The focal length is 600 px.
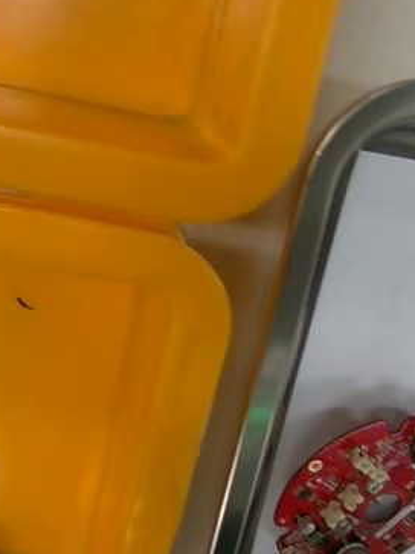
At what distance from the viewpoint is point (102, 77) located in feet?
0.662

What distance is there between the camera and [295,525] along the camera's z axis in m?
0.257

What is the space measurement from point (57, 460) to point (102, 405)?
0.032 m

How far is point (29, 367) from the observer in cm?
23.1

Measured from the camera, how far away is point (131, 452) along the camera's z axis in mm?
189

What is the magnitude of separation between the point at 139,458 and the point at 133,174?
85 mm

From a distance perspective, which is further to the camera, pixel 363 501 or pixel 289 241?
pixel 363 501

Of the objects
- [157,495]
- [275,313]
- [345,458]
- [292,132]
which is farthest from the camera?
[345,458]

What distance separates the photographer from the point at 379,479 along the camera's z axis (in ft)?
0.817

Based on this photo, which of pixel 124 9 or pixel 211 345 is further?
pixel 124 9

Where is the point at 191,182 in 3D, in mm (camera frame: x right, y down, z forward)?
(-4, -23, 151)

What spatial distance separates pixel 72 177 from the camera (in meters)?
0.147

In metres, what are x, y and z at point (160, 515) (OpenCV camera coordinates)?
(-0.014, 0.074, 0.183)

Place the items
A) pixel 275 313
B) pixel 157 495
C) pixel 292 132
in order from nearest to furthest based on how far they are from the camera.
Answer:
pixel 292 132
pixel 157 495
pixel 275 313

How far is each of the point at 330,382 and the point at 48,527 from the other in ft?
0.449

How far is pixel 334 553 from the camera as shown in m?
0.269

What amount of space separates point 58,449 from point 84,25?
16.1 cm

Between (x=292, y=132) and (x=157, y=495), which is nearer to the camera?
(x=292, y=132)

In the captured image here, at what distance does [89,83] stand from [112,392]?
11.7 cm

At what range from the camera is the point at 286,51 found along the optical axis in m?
0.144

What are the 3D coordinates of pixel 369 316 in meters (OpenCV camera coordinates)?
(0.066, 0.016, 0.243)

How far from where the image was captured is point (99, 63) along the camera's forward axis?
201 mm

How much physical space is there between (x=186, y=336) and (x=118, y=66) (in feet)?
0.318
